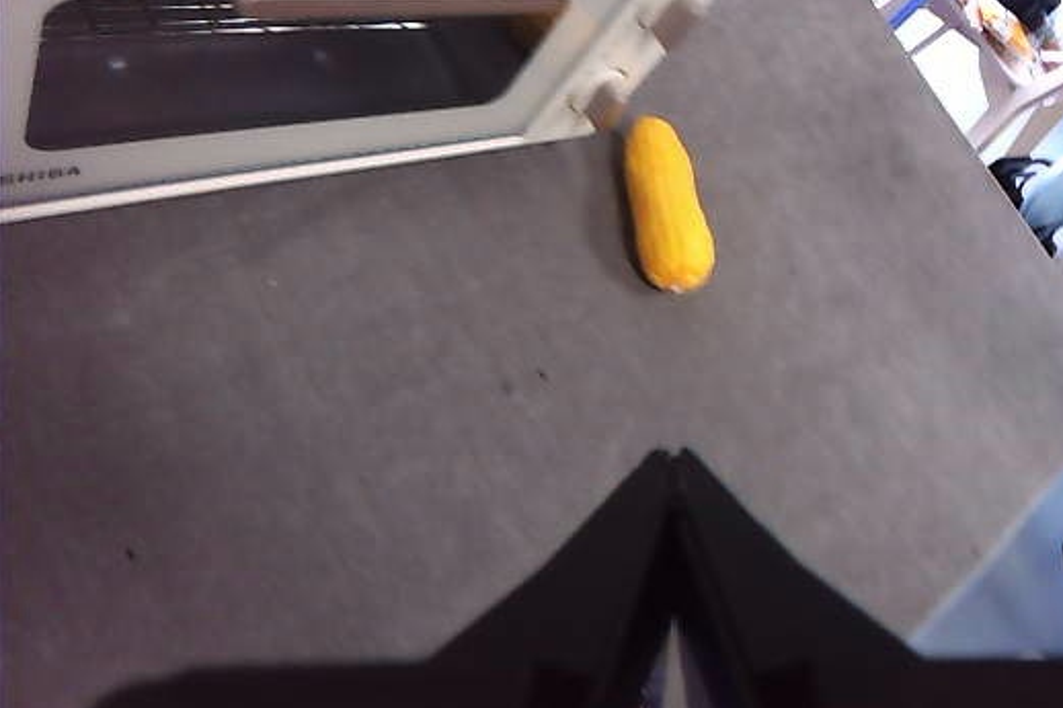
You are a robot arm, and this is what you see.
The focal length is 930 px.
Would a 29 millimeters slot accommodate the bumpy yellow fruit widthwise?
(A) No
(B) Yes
(A)
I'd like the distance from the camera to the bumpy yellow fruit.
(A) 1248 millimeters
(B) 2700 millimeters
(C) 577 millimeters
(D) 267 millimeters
(C)
